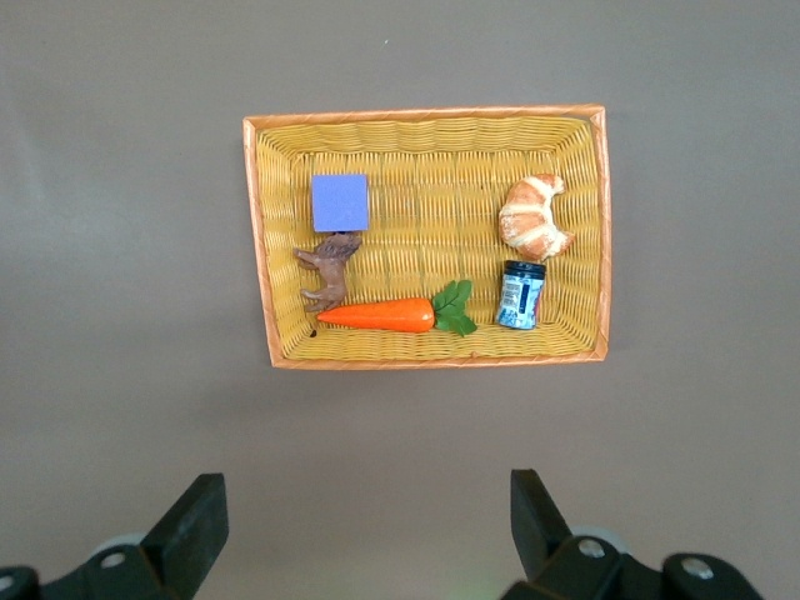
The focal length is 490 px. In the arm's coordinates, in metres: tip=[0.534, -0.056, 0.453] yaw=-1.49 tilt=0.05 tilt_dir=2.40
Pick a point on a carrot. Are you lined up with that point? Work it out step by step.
Carrot: at (413, 315)
Spot straight below the gripper: (404, 295)
Offset right in the image ≈ 0.010 m
Offset up in the image ≈ -0.021 m
Image right, in the arm's axes = (cos(yaw), sin(yaw)) = (cos(-1.49), sin(-1.49)) = (0.081, -0.997)
Image up, in the arm's axes = (-sin(yaw), cos(yaw)) = (0.997, 0.081)
Move = offset right × image right + offset up × image up = 0.010 × (0.081, -0.997) + (-0.021) × (0.997, 0.081) = (-0.020, -0.012) m
Goal = tip + move = (0.534, -0.056) + (-0.020, -0.012) = (0.514, -0.068) m
Length of the move = √((-0.020)² + (-0.012)²) = 0.023 m
Lined up (within 0.02 m)? 0.023 ≥ 0.02, so no
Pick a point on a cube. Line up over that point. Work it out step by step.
Cube: at (338, 194)
Spot straight below the gripper: (404, 295)
Offset right in the image ≈ -0.071 m
Offset up in the image ≈ 0.121 m
Image right, in the arm's axes = (cos(yaw), sin(yaw)) = (cos(-1.49), sin(-1.49)) = (0.081, -0.997)
Image up, in the arm's axes = (-sin(yaw), cos(yaw)) = (0.997, 0.081)
Move = offset right × image right + offset up × image up = -0.071 × (0.081, -0.997) + 0.121 × (0.997, 0.081) = (0.115, 0.081) m
Goal = tip + move = (0.534, -0.056) + (0.115, 0.081) = (0.649, 0.025) m
Length of the move = √(0.115² + 0.081²) = 0.141 m
Lined up before moving (within 0.02 m)? 0.141 ≥ 0.02, so no
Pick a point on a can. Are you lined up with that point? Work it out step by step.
Can: at (523, 278)
Spot straight below the gripper: (404, 295)
Offset right in the image ≈ 0.140 m
Offset up in the image ≈ 0.025 m
Image right, in the arm's axes = (cos(yaw), sin(yaw)) = (cos(-1.49), sin(-1.49)) = (0.081, -0.997)
Image up, in the arm's axes = (-sin(yaw), cos(yaw)) = (0.997, 0.081)
Move = offset right × image right + offset up × image up = 0.140 × (0.081, -0.997) + 0.025 × (0.997, 0.081) = (0.036, -0.138) m
Goal = tip + move = (0.534, -0.056) + (0.036, -0.138) = (0.570, -0.194) m
Length of the move = √(0.036² + (-0.138)²) = 0.143 m
Lined up (within 0.02 m)? 0.143 ≥ 0.02, so no
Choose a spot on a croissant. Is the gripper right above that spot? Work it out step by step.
Croissant: at (529, 230)
Spot straight below the gripper: (404, 295)
Offset right in the image ≈ 0.146 m
Offset up in the image ≈ 0.080 m
Image right, in the arm's axes = (cos(yaw), sin(yaw)) = (cos(-1.49), sin(-1.49)) = (0.081, -0.997)
Image up, in the arm's axes = (-sin(yaw), cos(yaw)) = (0.997, 0.081)
Move = offset right × image right + offset up × image up = 0.146 × (0.081, -0.997) + 0.080 × (0.997, 0.081) = (0.092, -0.139) m
Goal = tip + move = (0.534, -0.056) + (0.092, -0.139) = (0.626, -0.195) m
Length of the move = √(0.092² + (-0.139)²) = 0.167 m
Lined up (within 0.02 m)? 0.167 ≥ 0.02, so no
